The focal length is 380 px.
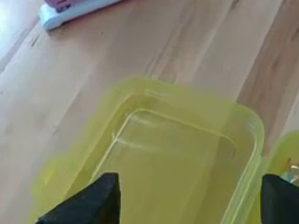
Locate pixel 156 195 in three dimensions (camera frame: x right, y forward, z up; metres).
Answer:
(0.006, 0.300, -0.066)

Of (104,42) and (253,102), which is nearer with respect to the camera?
(253,102)

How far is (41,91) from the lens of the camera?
36.8 centimetres

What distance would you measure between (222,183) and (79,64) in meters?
0.18

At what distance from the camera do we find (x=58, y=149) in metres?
0.34

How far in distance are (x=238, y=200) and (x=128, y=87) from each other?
0.465 feet

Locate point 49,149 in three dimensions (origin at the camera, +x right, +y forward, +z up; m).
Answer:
(-0.087, 0.337, -0.033)

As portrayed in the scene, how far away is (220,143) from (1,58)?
0.24 metres

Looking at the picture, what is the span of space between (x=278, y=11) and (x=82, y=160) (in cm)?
22.9

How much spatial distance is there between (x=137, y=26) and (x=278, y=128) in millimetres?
171

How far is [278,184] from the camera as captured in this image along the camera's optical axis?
0.313 feet

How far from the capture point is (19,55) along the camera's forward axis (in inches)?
15.46

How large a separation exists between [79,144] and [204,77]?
12.6cm

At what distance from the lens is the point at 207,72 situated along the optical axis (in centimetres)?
34.4

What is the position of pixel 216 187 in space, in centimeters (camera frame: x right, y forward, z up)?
(5.3, 29.4, -5.9)

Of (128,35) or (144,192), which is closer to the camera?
(144,192)

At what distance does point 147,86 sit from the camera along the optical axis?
1.144 ft

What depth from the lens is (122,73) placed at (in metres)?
0.36

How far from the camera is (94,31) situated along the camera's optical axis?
39.0cm

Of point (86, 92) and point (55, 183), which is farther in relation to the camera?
point (86, 92)

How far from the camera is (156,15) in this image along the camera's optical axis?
385 mm
